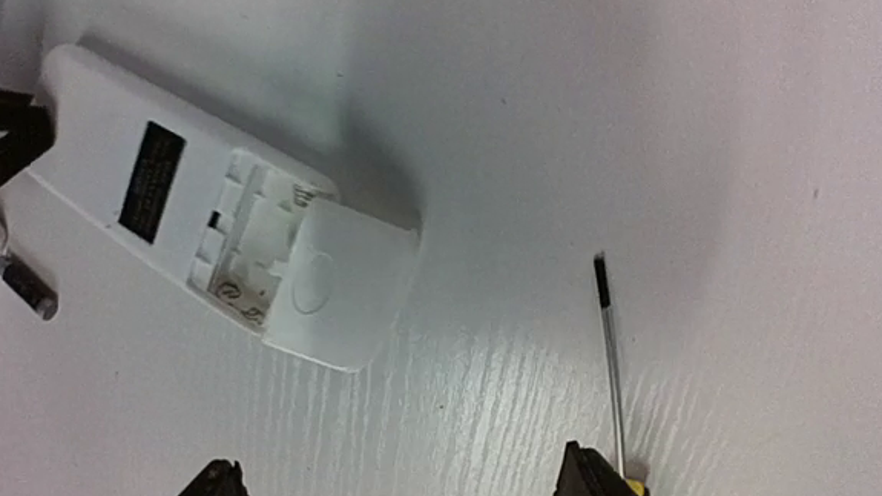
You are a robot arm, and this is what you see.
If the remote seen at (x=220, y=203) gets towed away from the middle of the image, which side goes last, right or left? Right
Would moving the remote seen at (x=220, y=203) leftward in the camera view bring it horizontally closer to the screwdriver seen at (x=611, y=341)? No
